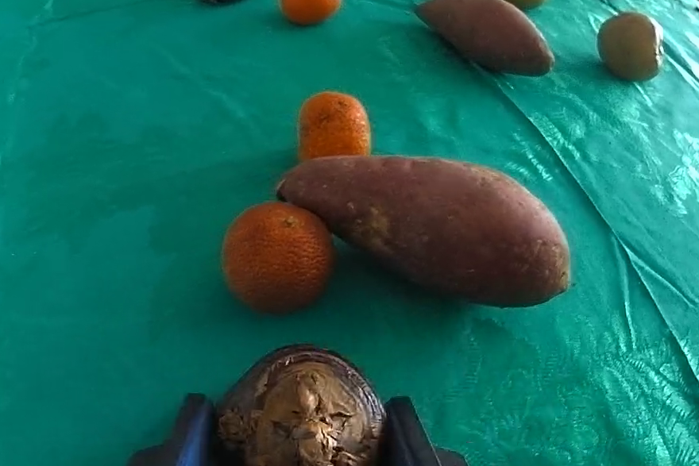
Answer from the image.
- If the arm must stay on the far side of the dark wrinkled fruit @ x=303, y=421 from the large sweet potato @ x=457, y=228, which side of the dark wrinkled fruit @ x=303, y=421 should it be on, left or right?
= left
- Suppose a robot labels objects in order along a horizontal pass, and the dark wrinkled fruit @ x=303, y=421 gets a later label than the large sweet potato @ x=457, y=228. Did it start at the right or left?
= right
